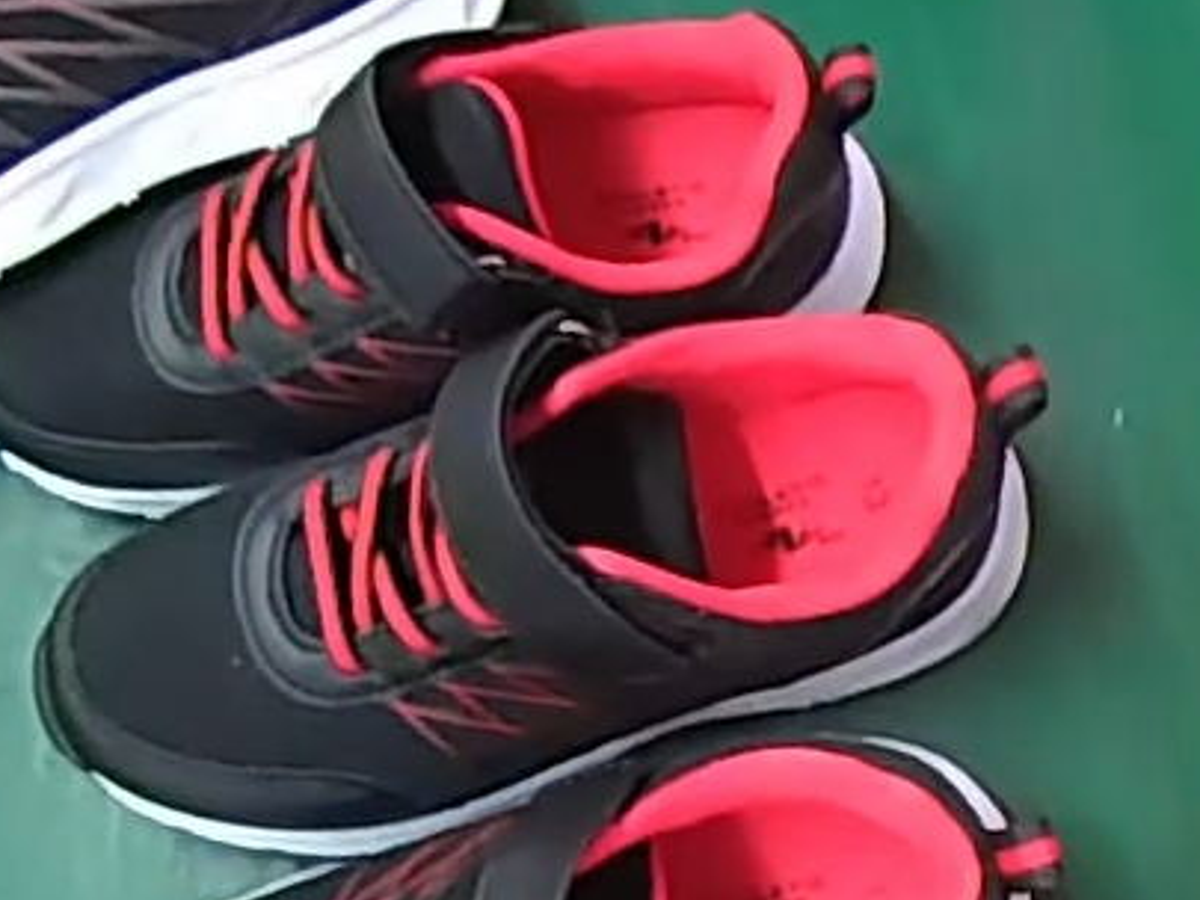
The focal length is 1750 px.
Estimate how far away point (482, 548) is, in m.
0.32
